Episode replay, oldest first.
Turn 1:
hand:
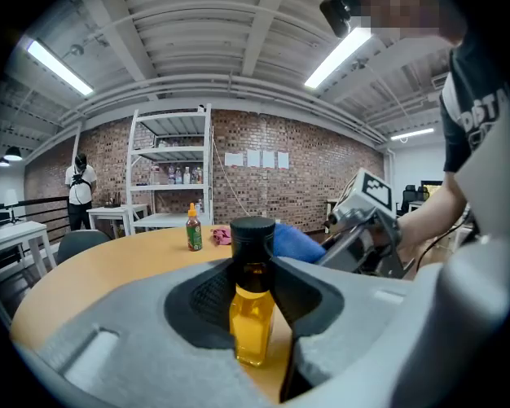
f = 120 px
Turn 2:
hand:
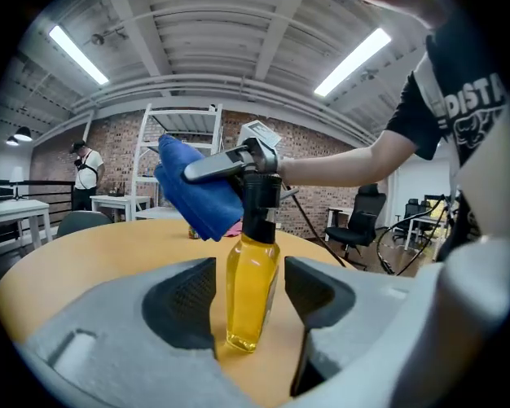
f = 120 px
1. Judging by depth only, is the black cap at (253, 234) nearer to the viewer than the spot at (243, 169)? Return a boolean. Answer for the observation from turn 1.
true
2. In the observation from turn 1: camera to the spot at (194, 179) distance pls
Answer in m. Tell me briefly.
Seen from the camera, the spot at (194, 179) lies at a depth of 1.41 m.
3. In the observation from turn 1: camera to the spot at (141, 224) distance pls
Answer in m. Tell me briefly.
Relative to the camera, the spot at (141, 224) sits at a depth of 1.12 m.
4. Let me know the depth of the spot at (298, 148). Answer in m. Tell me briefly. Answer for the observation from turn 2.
The spot at (298, 148) is at a depth of 2.21 m.
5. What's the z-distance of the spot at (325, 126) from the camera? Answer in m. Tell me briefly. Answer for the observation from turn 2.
The spot at (325, 126) appears at a camera distance of 2.30 m.
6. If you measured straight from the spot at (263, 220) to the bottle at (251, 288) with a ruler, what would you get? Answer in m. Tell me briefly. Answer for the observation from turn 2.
The distance from the spot at (263, 220) to the bottle at (251, 288) is 0.06 m.
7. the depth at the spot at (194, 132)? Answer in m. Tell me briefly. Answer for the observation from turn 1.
The estimated depth of the spot at (194, 132) from the camera is 1.66 m.
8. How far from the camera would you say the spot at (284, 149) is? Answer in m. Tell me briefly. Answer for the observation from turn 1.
Measured from the camera, the spot at (284, 149) is 2.15 m away.
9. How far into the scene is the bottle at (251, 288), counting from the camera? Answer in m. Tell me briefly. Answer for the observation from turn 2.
The bottle at (251, 288) is at a depth of 0.09 m.
